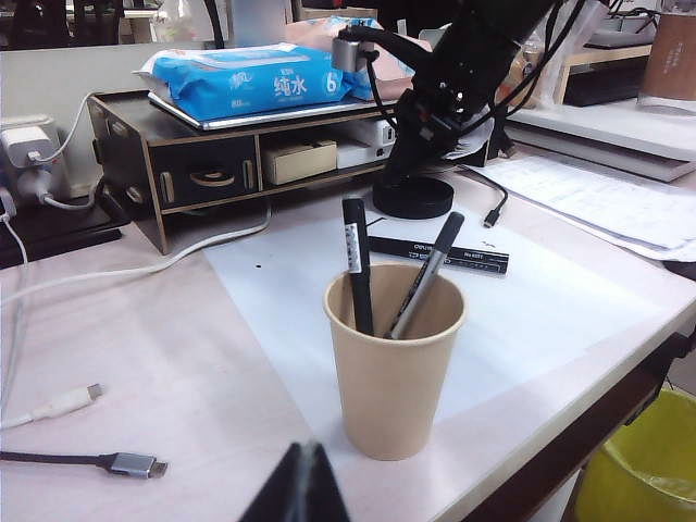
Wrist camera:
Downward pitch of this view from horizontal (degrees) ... 30
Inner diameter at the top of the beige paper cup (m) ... 0.068
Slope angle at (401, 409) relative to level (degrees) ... 82
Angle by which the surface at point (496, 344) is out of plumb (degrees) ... 89
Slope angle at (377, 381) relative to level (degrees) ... 83
